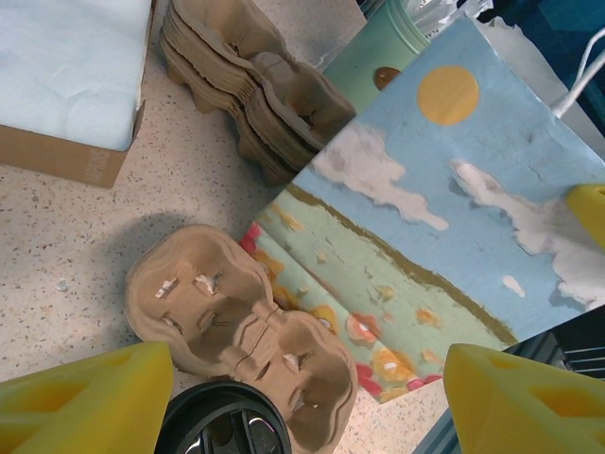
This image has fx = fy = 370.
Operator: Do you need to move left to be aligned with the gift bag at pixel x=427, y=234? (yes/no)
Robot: No.
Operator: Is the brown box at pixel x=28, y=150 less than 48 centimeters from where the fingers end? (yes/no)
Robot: Yes.
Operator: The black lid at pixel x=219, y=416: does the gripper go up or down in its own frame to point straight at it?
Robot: Down.
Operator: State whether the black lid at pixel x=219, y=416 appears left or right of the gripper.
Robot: Left.
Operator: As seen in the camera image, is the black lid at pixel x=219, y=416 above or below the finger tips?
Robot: Below.
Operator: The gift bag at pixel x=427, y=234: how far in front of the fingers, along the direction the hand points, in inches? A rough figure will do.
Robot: 6 inches.
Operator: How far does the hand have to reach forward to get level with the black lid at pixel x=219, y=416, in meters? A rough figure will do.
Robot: 0.06 meters.
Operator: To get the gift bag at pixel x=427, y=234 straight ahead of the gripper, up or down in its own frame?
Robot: Down.
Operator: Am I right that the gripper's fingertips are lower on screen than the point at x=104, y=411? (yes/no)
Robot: No.
